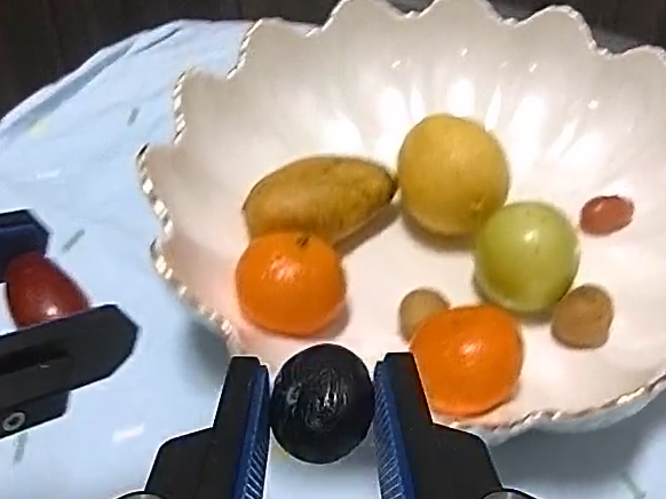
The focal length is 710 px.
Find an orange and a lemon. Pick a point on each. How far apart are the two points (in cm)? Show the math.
Orange: at (292, 283), depth ≈ 28.7 cm
Lemon: at (451, 164), depth ≈ 31.7 cm
Difference in the image plane ≈ 8.7 cm
Depth difference = 31.7 − 28.7 = 3.0 cm
Distance = √(difference in the image plane² + depth difference²) = √(8.7² + 3.0²) = 9.2 cm
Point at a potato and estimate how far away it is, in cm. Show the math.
Position in the image: (317, 195)
Opposite edges: (248, 194), (391, 202)
Apparent size = √((391 − 248)² + (202 − 194)²) = 143 px
True size ≈ 6.9 cm
Distance from the camera = focal length × true size / apparent size = 710 × 6.9 / 143 = 34.3 cm
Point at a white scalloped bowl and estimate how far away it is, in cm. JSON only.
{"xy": [584, 123], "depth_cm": 38.0}
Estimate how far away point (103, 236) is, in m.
0.363
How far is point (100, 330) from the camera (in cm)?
14.2
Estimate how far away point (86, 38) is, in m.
1.028
